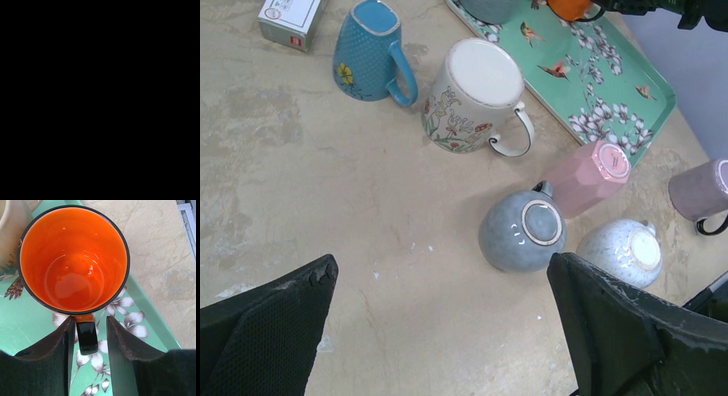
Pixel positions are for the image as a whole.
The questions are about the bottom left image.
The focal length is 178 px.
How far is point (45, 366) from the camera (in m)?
0.053
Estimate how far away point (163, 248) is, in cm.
24.4
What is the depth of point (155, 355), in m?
0.069
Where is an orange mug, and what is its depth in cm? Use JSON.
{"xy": [73, 261], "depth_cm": 15.5}
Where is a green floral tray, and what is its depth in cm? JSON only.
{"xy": [18, 322], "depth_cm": 20.7}
